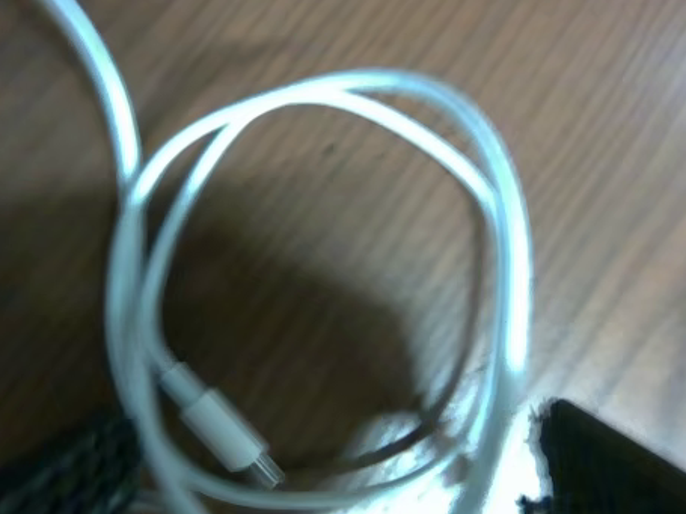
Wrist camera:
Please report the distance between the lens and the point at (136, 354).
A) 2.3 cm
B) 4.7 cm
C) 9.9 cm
C
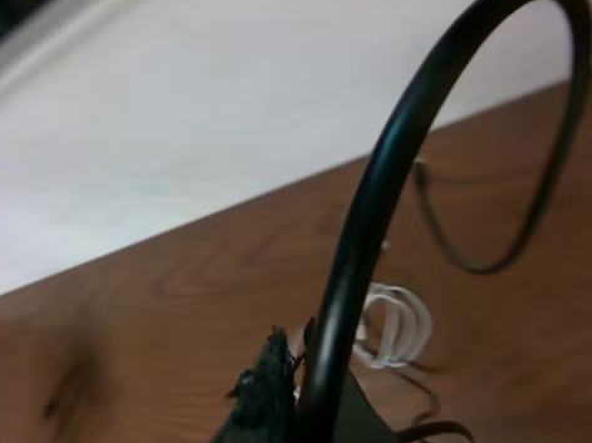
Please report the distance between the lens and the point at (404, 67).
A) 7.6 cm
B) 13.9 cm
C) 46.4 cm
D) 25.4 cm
C
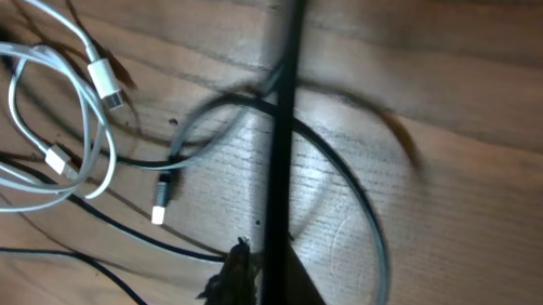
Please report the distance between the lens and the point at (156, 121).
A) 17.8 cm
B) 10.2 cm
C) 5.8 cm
A
